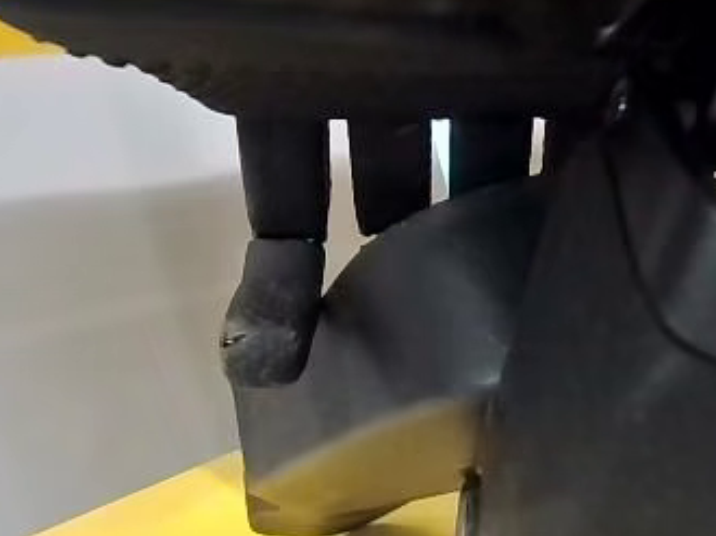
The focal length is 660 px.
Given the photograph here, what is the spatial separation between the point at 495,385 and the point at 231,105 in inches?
2.17

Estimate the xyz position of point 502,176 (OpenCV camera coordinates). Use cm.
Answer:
(3.1, -1.9, 13.6)

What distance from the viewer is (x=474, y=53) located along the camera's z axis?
6.5cm

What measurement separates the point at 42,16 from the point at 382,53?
32 millimetres

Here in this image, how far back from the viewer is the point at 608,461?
0.07 metres

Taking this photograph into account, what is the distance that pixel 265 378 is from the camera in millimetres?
126

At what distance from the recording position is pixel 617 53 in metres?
0.06

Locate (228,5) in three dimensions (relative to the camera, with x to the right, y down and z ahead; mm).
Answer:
(-12, -25, 63)

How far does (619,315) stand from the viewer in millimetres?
67

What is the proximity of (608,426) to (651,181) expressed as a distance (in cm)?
2.7

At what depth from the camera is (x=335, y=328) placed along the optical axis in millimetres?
125

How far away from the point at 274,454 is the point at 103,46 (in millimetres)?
88

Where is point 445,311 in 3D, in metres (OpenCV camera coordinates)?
(0.014, 0.007, 0.106)

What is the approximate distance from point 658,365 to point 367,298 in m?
0.06

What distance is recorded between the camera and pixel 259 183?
0.13 metres

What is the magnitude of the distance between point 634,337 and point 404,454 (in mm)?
64

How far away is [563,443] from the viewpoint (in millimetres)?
77

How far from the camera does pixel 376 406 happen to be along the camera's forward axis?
114 mm
